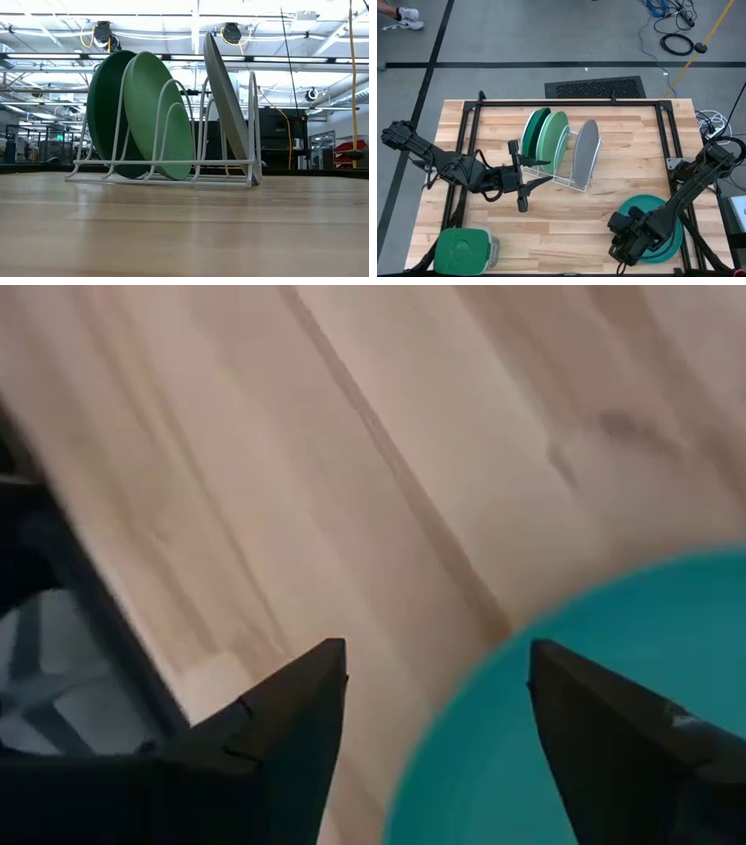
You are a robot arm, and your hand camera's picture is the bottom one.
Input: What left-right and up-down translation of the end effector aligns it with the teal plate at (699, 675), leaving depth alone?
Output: right: 100 mm, then down: 42 mm
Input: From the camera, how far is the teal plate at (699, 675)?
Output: approximately 177 mm
